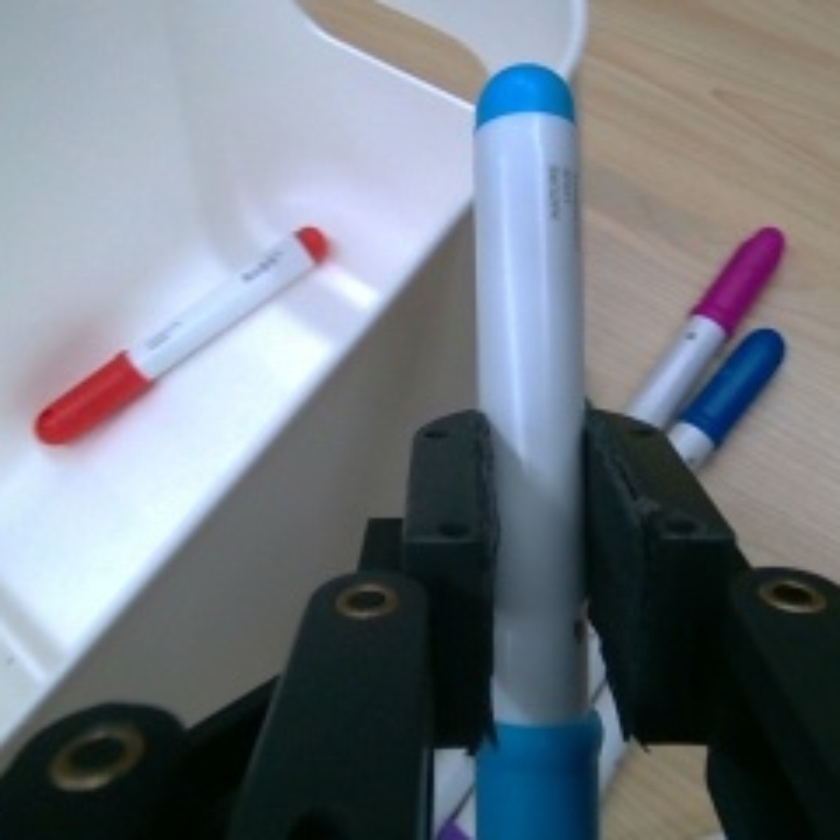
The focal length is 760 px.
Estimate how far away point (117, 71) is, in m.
0.255
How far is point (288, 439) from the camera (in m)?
0.130
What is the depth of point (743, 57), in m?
0.326
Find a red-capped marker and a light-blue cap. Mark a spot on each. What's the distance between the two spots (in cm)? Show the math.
Red-capped marker: at (173, 334), depth ≈ 29.3 cm
Light-blue cap: at (537, 785), depth ≈ 8.8 cm
Gap in the image plane ≈ 14.3 cm
Depth gap = 29.3 − 8.8 = 20.5 cm
Distance = √(gap in the image plane² + depth gap²) = √(14.3² + 20.5²) = 25.0 cm
